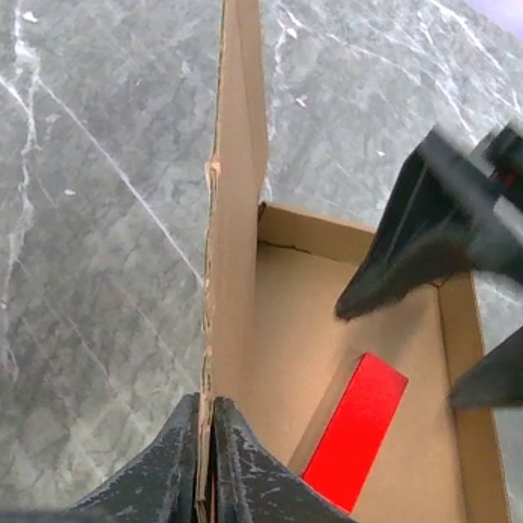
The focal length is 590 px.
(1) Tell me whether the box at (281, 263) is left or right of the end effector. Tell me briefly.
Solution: Right for the box at (281, 263).
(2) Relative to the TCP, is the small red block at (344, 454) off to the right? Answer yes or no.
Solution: yes
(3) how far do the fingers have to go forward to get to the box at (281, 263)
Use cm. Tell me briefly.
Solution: Roughly 17.3 cm ahead of the tips.
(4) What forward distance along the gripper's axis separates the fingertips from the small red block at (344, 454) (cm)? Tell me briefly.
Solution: Still 6.1 cm.
